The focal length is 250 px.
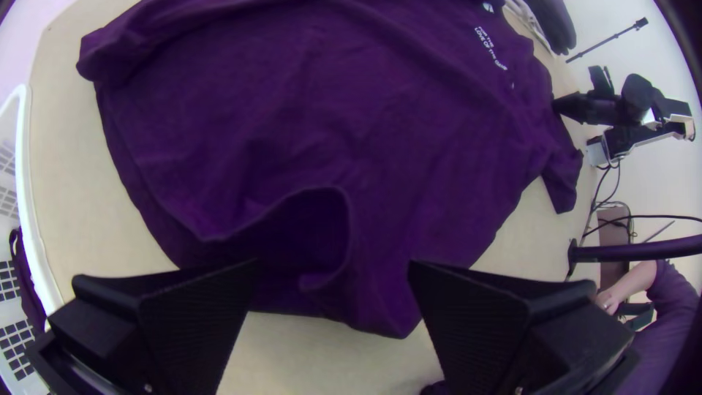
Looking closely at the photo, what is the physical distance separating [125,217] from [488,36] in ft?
1.565

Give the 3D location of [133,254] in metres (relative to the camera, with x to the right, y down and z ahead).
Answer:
(-0.141, 0.037, 0.134)

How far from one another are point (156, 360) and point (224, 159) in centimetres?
13.2

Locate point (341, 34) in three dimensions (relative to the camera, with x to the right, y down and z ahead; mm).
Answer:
(8, -150, 190)

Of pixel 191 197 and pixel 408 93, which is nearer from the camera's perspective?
pixel 191 197

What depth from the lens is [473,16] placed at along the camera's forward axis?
0.265 m

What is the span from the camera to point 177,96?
0.485 feet

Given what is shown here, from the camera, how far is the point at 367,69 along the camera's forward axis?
7.56 inches

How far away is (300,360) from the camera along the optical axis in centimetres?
15.6

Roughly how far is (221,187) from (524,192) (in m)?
0.325

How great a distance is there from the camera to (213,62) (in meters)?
0.157

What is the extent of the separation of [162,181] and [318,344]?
156 millimetres

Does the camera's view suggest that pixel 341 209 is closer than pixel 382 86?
Yes

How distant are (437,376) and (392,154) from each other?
0.212 m

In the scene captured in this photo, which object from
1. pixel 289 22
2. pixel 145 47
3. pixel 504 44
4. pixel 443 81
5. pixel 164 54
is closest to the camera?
pixel 145 47

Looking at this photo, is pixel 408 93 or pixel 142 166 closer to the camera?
pixel 142 166

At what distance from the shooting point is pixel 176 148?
0.144 m

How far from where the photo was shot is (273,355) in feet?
0.498

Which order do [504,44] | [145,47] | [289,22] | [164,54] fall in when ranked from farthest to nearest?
[504,44]
[289,22]
[164,54]
[145,47]

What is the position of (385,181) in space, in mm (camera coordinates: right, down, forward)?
(39, -15, 186)

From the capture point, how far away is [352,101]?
18.4 cm

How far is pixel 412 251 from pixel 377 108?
4.55 inches

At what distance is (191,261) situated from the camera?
13.6 cm
